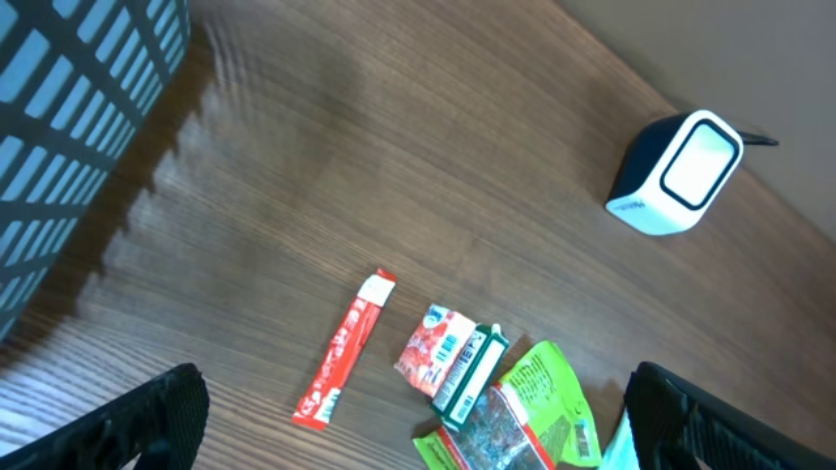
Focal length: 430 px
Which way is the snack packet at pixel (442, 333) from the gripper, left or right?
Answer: Confirmed: right.
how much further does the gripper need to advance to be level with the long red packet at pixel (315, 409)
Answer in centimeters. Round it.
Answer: The long red packet at pixel (315, 409) is 20 cm ahead.
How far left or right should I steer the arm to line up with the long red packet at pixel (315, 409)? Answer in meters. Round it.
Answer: 0.09 m to the left, approximately.
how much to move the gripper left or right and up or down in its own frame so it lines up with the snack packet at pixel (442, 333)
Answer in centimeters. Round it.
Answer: The sideways and vertical offset from the gripper's axis to the snack packet at pixel (442, 333) is 2 cm to the right and 17 cm down.
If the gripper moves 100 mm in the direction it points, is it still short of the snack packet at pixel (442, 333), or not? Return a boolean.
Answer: true
